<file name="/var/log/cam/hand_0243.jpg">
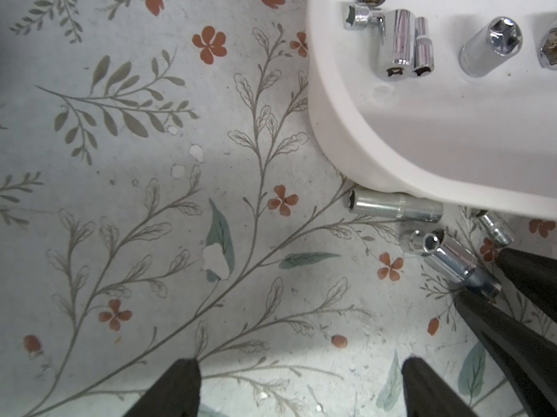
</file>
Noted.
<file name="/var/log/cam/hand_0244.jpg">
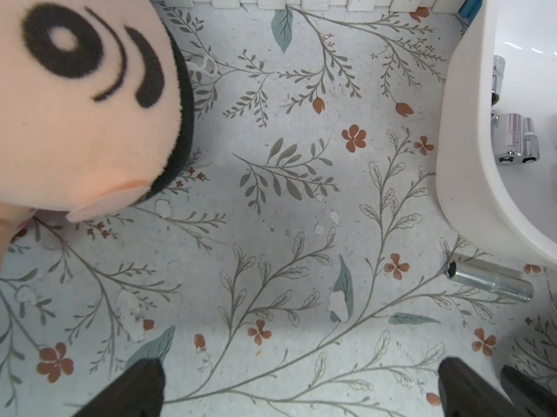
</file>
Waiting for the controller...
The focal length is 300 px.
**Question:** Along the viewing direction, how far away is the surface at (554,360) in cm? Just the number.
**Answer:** 15.3

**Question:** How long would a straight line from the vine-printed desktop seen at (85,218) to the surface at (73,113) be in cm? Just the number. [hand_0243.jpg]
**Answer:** 4.5

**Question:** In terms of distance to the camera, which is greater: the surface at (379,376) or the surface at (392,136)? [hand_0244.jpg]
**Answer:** surface at (392,136)

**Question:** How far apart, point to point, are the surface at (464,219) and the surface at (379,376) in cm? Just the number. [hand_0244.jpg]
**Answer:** 9.1

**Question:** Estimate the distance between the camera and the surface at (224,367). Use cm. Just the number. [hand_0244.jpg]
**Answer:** 16.5

